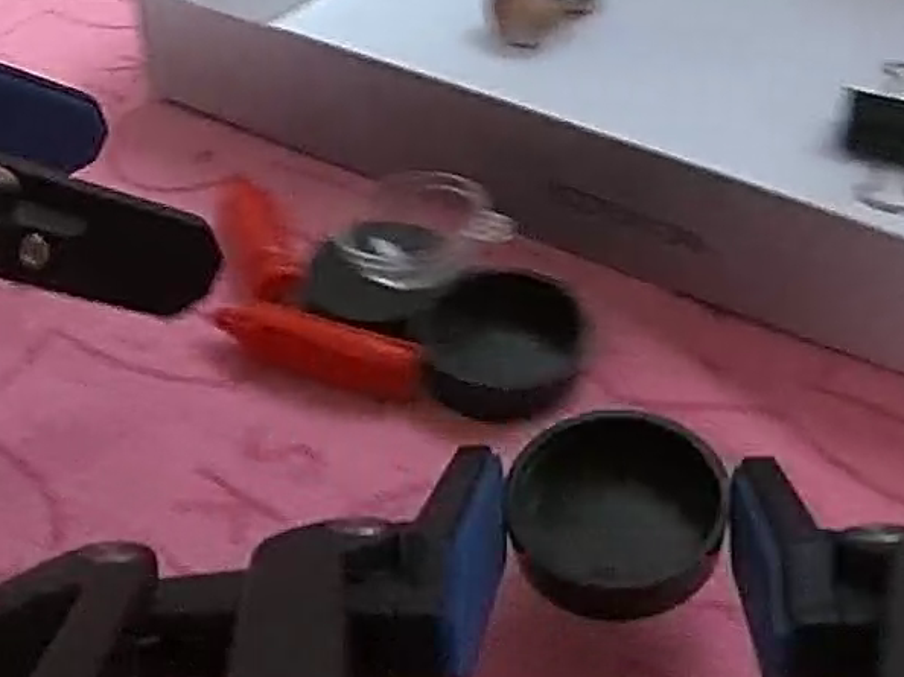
- Is there more horizontal room between the black round lid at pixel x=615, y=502 and the right edge of the photo than between it and the left edge?
A) no B) yes
- A)
- If someone looks at a mirrored copy of this photo, which side, right or left, should they search for the black round lid?
A) left B) right
- A)
